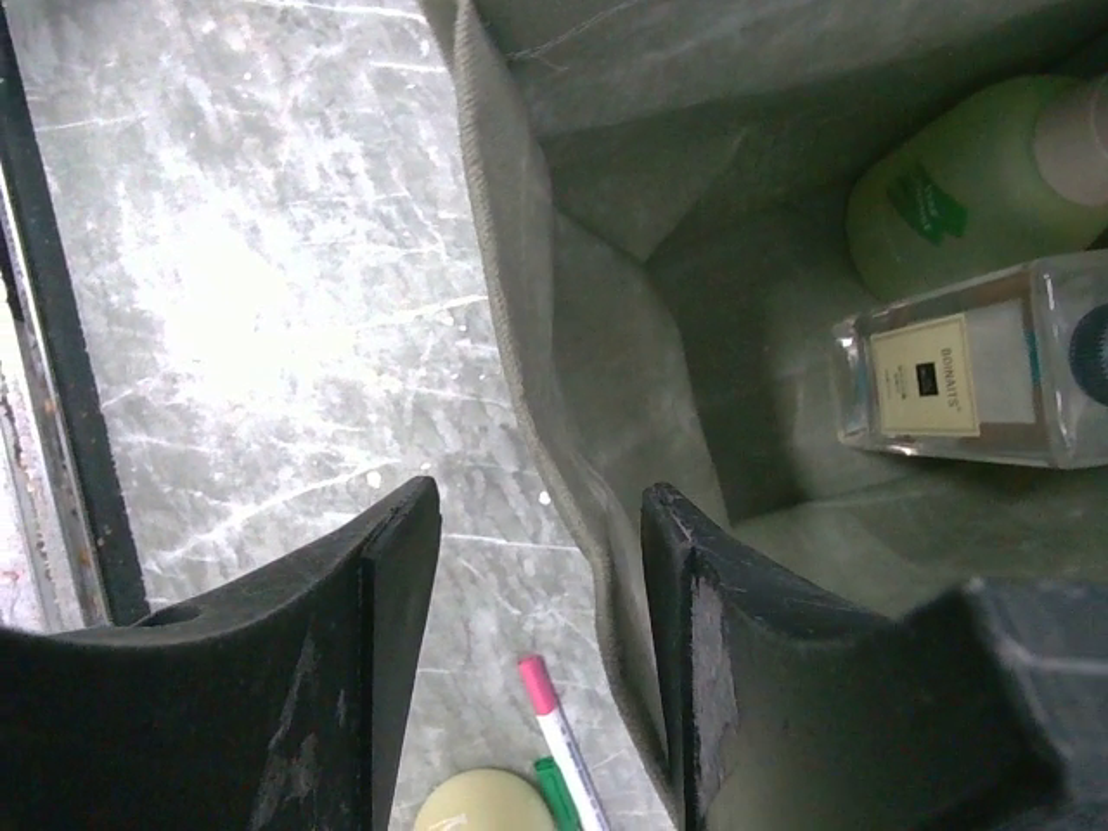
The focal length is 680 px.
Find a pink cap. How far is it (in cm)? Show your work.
Location: (532, 670)
Edges: (527, 656), (549, 712)
Apparent size = √((549 − 527)² + (712 − 656)²) = 60 px
Physical size ≈ 3.3 cm
Depth = focal length × physical size / apparent size = 680 × 3.3 / 60 = 37.4 cm
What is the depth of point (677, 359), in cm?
30.7
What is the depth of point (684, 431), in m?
0.304
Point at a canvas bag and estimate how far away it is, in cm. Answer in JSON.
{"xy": [655, 364], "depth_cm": 29.2}
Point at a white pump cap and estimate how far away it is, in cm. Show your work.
Location: (1070, 130)
Edges: (1070, 92), (1070, 199)
Apparent size = 199 − 92 = 107 px
Physical size ≈ 3.8 cm
Depth = focal length × physical size / apparent size = 680 × 3.8 / 107 = 24.1 cm
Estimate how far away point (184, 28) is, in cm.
37.1
